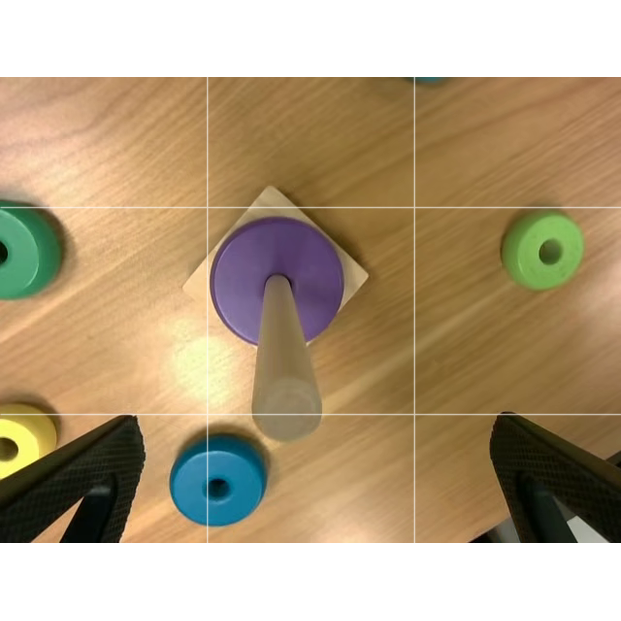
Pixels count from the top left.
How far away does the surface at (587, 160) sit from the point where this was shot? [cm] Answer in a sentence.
Measured from the camera, the surface at (587, 160) is 26.2 cm away.
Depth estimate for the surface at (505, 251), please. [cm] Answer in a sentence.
The camera sees the surface at (505, 251) at a depth of 26.0 cm.
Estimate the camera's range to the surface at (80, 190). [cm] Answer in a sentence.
From the viewpoint of this photo, the surface at (80, 190) is 22.7 cm away.
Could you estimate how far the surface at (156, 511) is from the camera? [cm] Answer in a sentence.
The camera sees the surface at (156, 511) at a depth of 28.3 cm.
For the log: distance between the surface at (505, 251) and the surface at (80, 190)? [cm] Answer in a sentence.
The distance of the surface at (505, 251) from the surface at (80, 190) is about 27.7 cm.
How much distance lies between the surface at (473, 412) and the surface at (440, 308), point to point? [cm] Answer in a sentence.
The segment joining the surface at (473, 412) and the surface at (440, 308) has a length of 9.1 cm.
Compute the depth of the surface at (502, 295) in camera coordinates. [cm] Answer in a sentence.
The distance from the camera to the surface at (502, 295) is 27.7 cm.
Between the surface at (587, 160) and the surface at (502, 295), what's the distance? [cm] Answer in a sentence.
The surface at (587, 160) and the surface at (502, 295) are 10.9 cm apart.
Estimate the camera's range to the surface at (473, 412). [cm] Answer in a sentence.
Relative to the camera, the surface at (473, 412) sits at a depth of 29.6 cm.
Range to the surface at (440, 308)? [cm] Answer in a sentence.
Along the camera's viewing axis, the surface at (440, 308) is 27.3 cm out.
